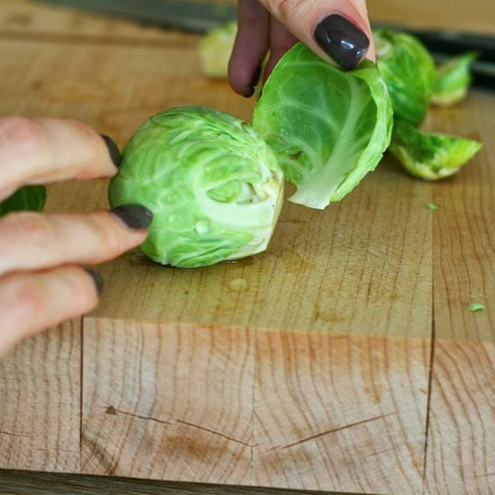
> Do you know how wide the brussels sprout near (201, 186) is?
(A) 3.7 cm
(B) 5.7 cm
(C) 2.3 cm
(A)
